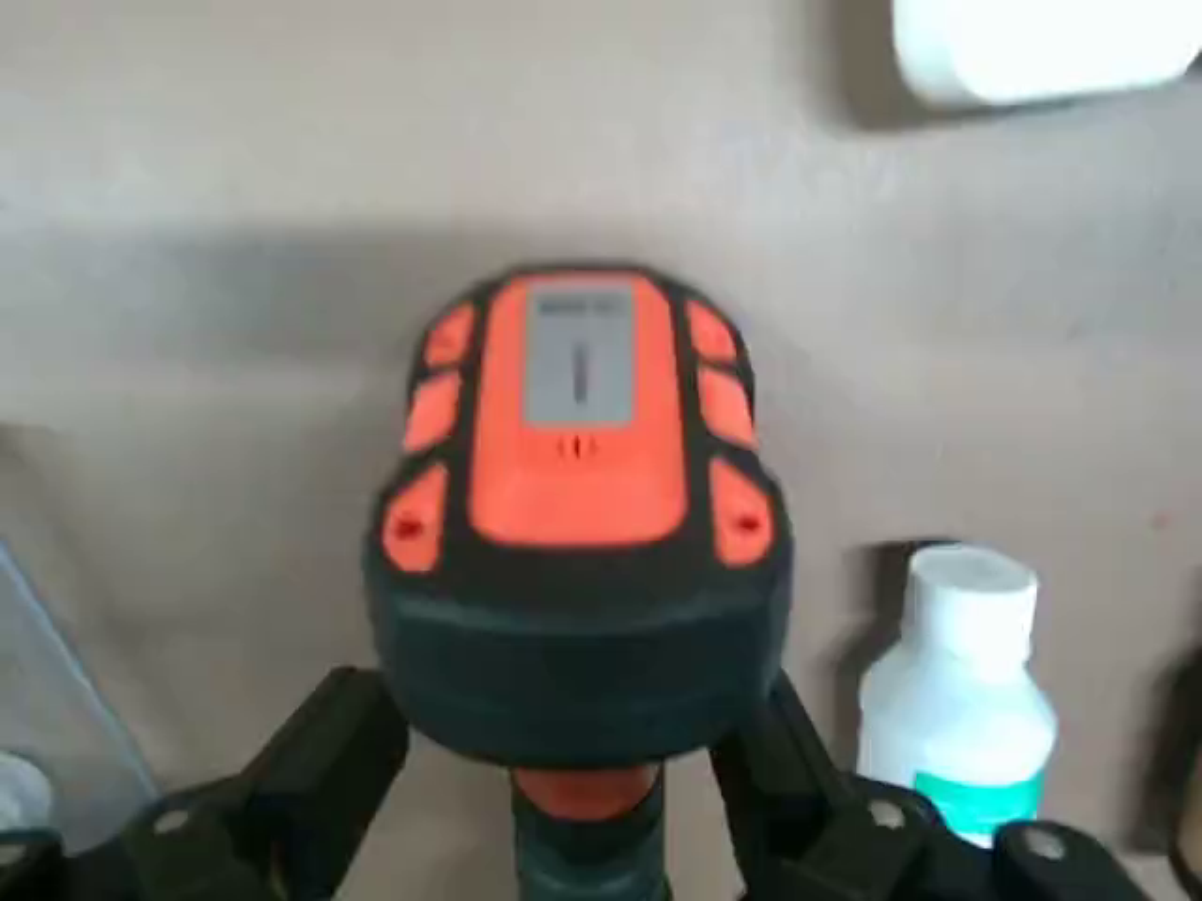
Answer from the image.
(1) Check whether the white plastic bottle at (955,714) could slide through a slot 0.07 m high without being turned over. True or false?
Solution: true
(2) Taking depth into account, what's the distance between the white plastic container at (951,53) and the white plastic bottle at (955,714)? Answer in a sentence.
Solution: Between the white plastic container at (951,53) and the white plastic bottle at (955,714), the distance is 0.141 m.
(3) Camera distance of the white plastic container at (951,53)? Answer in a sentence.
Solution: The white plastic container at (951,53) sits 0.130 m from the camera.
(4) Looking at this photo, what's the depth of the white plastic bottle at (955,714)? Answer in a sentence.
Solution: The white plastic bottle at (955,714) has a depth from the camera of 0.170 m.
